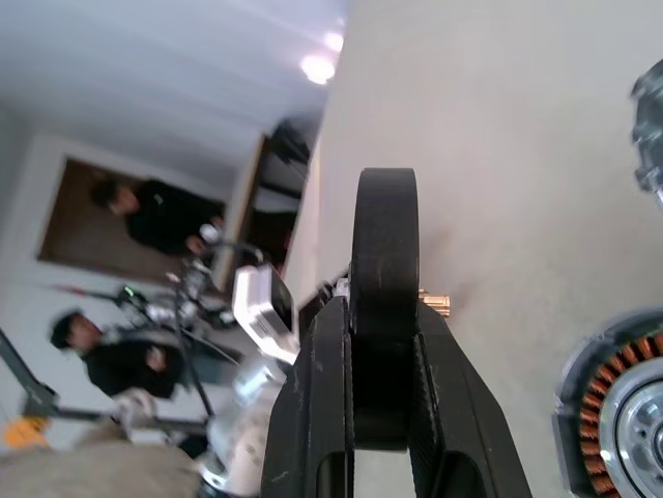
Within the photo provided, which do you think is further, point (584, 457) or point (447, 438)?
point (584, 457)

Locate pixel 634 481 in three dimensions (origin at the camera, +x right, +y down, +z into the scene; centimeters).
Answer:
(10.1, 7.6, 13.3)

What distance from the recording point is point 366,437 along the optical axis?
0.082 m

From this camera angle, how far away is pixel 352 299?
7.8cm

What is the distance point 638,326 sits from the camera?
0.468ft

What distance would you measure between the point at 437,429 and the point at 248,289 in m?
0.186

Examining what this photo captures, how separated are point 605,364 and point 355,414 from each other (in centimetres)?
11.9

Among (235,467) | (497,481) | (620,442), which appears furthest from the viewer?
(235,467)

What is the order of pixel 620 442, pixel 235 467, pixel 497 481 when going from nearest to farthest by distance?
pixel 497 481, pixel 620 442, pixel 235 467

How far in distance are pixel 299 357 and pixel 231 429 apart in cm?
24.8

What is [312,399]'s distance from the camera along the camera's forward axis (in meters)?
0.065

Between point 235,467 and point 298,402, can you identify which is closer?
point 298,402

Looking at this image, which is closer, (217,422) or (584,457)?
(584,457)

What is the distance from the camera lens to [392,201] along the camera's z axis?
8.6cm

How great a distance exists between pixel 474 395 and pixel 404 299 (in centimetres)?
2.0

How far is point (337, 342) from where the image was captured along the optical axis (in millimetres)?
75

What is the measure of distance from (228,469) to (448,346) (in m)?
0.262

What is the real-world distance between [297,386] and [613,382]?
13.4 centimetres

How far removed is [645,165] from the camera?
0.392ft

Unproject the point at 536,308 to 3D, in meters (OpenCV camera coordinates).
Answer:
(0.112, 0.032, 0.218)

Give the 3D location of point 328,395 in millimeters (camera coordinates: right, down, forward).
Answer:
(0, 23, 65)

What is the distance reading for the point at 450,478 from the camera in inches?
2.48

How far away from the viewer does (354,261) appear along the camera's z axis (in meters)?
0.080
